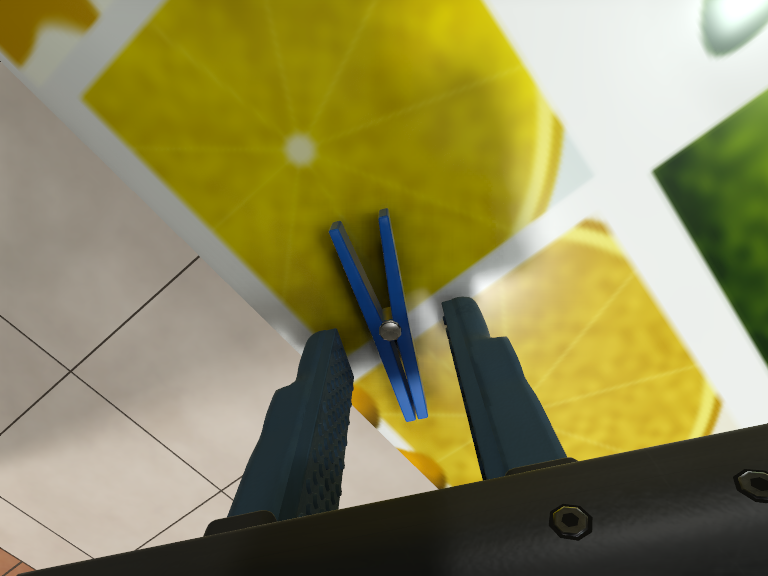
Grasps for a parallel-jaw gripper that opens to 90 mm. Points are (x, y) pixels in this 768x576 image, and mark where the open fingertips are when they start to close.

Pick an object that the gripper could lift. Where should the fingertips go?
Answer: [[335, 327], [443, 309]]

